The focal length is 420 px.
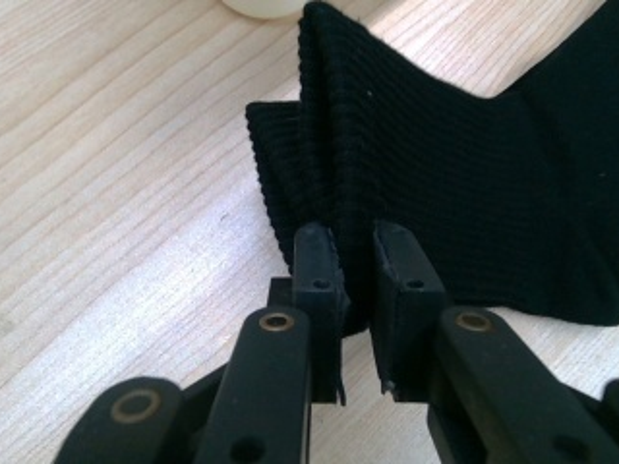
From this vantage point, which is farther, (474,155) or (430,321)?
(474,155)

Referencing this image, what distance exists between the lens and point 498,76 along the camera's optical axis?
6.99 inches

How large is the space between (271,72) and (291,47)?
14mm

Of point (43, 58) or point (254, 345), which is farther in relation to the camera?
point (43, 58)

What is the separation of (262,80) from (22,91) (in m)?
0.094

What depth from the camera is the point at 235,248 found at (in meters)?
0.158

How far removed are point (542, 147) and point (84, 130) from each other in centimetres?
18.1

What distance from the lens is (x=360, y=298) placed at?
9.6 cm

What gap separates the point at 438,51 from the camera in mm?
178

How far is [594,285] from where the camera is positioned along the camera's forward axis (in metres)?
0.156

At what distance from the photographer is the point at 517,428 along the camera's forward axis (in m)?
0.049

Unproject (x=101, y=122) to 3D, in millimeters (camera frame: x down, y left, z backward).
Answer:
(-43, 81, -163)

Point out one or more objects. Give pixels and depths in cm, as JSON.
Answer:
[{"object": "black sock", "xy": [517, 182], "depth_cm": 16.2}]

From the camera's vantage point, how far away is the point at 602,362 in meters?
0.157

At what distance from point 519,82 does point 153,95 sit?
15.1cm

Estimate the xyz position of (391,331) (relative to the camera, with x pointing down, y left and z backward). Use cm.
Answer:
(1.9, -1.5, -7.8)

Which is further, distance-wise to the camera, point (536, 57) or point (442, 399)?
point (536, 57)

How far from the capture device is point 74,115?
0.535 ft
